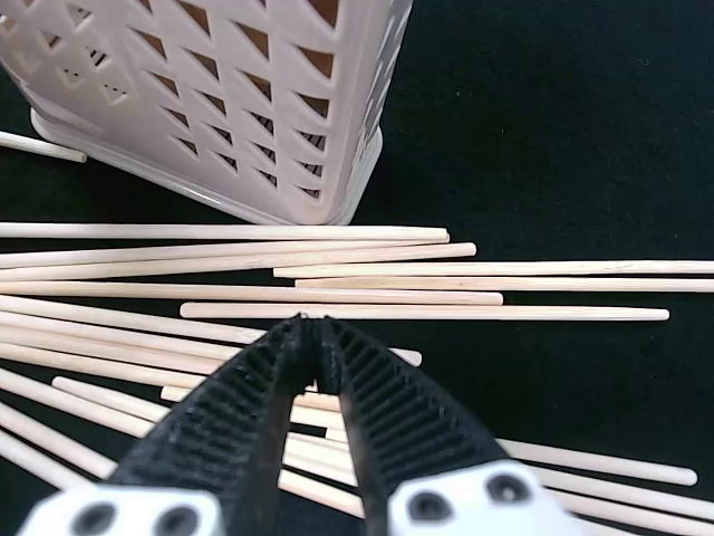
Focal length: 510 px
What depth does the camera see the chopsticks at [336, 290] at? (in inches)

7.7 in

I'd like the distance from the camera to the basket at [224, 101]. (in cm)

14.8 cm

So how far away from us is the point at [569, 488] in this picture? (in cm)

17.7 cm

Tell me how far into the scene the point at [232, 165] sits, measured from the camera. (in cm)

18.6 cm

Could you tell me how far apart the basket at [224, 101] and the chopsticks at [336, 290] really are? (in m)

0.082 m

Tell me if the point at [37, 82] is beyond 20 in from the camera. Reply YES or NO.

NO

